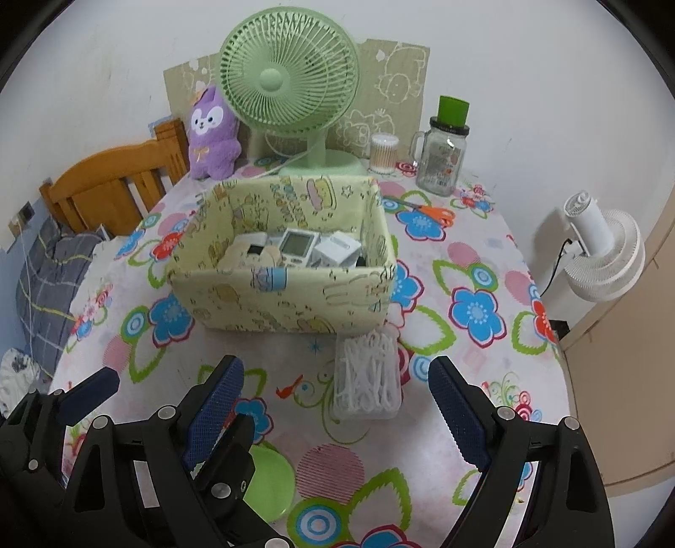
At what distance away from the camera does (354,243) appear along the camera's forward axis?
30.4 cm

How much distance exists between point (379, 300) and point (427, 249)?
0.17m

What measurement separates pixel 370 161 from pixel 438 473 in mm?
527

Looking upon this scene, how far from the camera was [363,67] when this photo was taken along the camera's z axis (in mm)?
375

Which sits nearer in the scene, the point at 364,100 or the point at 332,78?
the point at 332,78

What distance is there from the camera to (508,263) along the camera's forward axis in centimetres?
33.3

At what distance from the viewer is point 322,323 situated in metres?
0.24

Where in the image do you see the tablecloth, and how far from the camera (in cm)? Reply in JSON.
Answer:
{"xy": [485, 261], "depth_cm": 33.3}

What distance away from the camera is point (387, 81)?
0.39 meters

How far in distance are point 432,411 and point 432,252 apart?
21.4cm

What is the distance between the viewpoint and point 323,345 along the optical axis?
0.26 m

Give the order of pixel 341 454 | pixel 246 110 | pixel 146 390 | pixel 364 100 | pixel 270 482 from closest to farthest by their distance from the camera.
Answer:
pixel 270 482, pixel 341 454, pixel 146 390, pixel 246 110, pixel 364 100

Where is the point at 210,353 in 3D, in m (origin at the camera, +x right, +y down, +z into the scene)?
(-0.133, 0.070, 0.249)

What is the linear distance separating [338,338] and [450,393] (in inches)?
7.03

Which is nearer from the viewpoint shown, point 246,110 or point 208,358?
point 208,358

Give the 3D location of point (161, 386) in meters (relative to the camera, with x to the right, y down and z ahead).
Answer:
(-0.189, 0.106, 0.220)

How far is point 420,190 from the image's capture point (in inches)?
17.68

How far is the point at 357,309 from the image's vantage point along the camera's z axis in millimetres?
219
